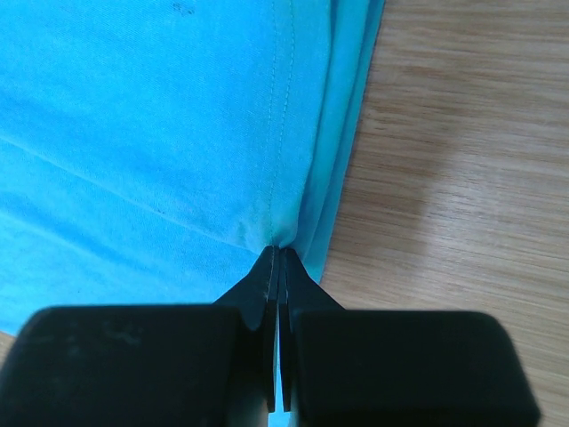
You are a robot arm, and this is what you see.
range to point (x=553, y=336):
13.6 cm
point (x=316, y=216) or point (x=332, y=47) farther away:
point (x=316, y=216)
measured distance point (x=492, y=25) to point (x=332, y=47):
4.7 cm
